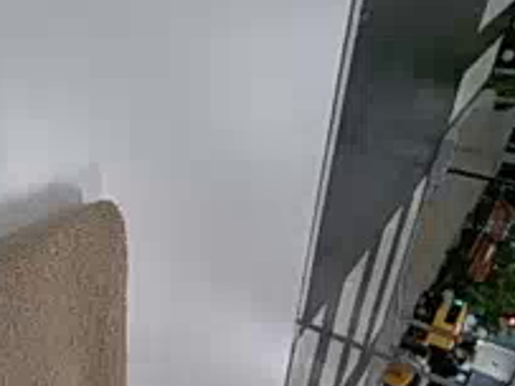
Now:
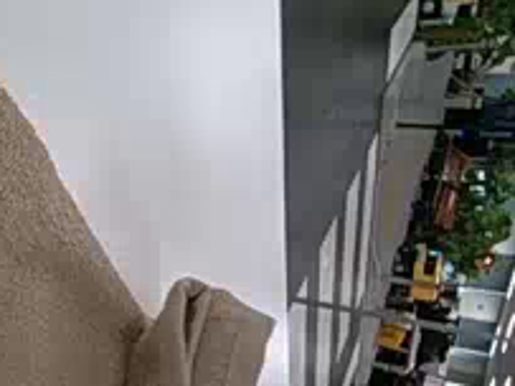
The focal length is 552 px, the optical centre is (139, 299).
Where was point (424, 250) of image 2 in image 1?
[451, 298]
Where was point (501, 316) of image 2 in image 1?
[514, 378]
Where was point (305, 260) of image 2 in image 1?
[328, 288]
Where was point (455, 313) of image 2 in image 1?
[468, 365]
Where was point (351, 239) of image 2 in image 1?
[378, 274]
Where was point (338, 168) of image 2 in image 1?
[380, 203]
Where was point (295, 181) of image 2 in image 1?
[334, 210]
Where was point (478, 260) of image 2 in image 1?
[502, 318]
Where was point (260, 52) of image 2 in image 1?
[305, 147]
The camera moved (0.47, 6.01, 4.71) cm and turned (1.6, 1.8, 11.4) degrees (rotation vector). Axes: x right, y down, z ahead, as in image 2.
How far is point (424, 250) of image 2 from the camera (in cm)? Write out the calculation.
In image 1: (451, 298)
Lens distortion: small
With the camera's turn undone = (451, 298) rotated by (-1.6, -1.8, -11.4) degrees = (424, 254)
Parallax in y = 254 − 250 = 4 px, too small to triangulate
Depth by eye ≈ 848.1 cm
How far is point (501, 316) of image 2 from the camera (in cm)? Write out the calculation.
In image 1: (514, 378)
Lens distortion: small
With the camera's turn undone = (514, 378) rotated by (-1.6, -1.8, -11.4) degrees = (500, 319)
Parallax in y = 319 − 316 = 3 px, too small to triangulate
Depth by eye ≈ 817.6 cm
